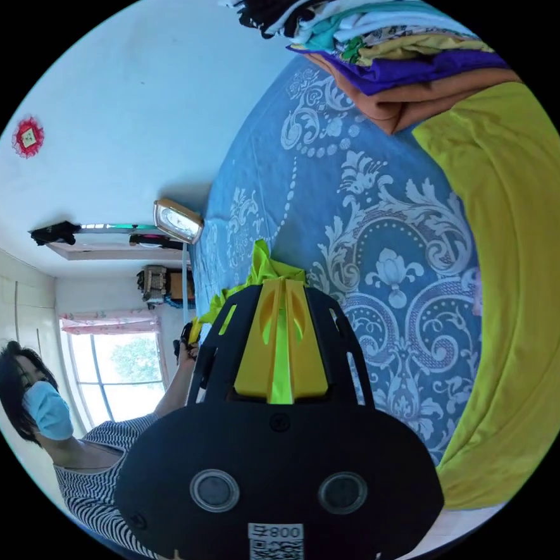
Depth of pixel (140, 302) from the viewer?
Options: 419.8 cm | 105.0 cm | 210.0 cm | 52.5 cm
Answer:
419.8 cm
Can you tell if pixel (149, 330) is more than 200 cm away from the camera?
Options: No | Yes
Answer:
Yes
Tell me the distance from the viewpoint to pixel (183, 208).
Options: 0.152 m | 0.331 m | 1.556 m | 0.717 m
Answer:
1.556 m
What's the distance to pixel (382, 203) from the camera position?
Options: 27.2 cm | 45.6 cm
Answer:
27.2 cm
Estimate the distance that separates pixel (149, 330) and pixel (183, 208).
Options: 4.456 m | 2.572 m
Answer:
4.456 m
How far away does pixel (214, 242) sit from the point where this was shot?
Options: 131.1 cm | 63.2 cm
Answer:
131.1 cm
